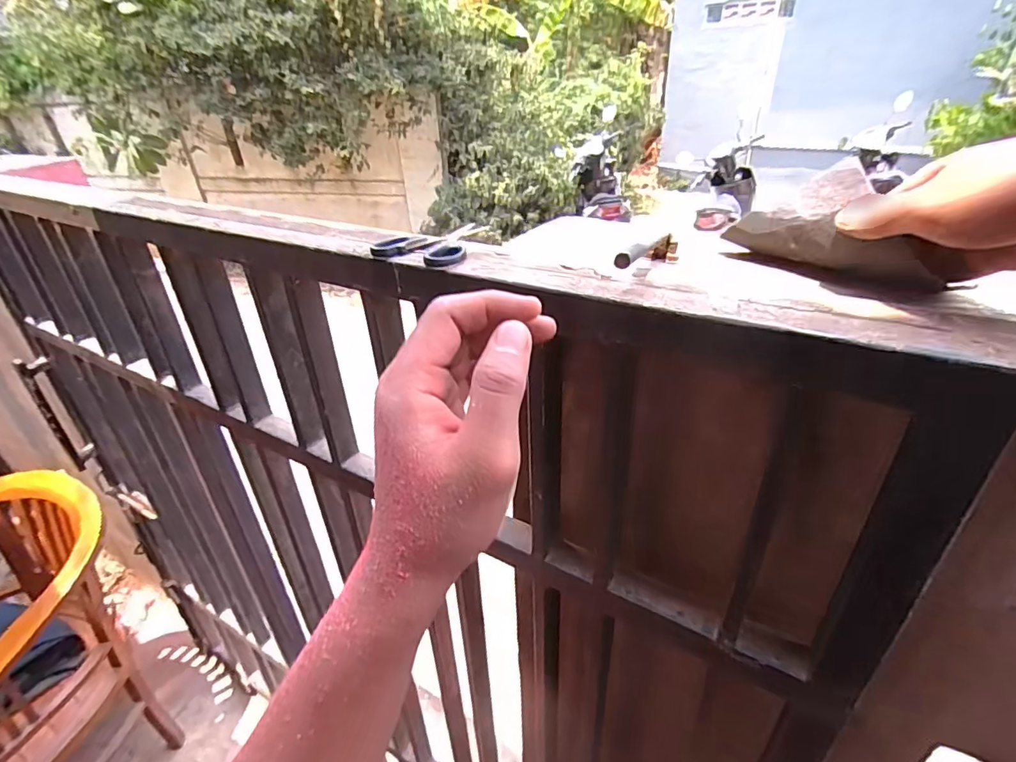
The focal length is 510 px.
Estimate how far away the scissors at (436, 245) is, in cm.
44.7
